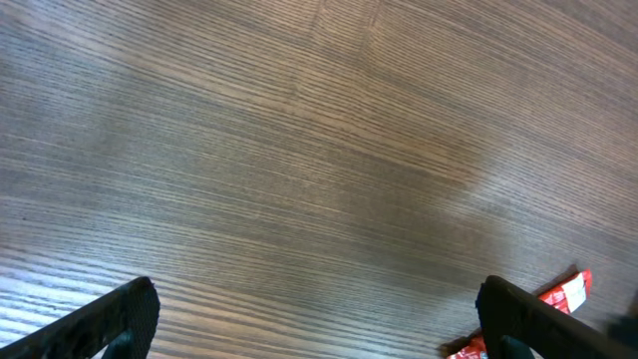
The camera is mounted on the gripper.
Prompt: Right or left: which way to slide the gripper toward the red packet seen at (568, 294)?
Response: Right for the red packet seen at (568, 294).

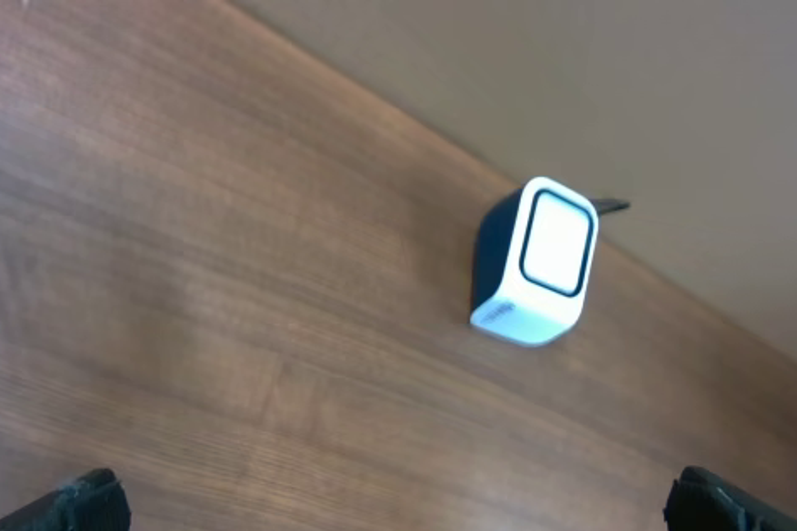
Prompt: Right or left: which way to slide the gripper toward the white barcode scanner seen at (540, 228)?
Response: Right for the white barcode scanner seen at (540, 228).

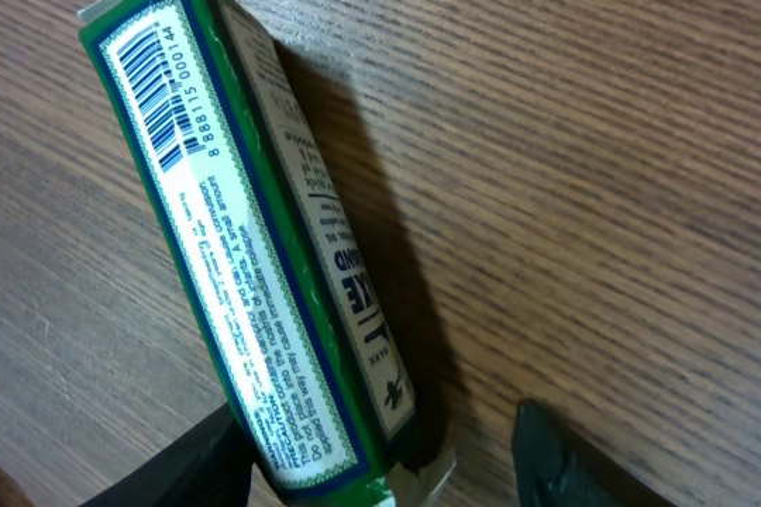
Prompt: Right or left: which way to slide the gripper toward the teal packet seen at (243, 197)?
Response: Left for the teal packet seen at (243, 197).

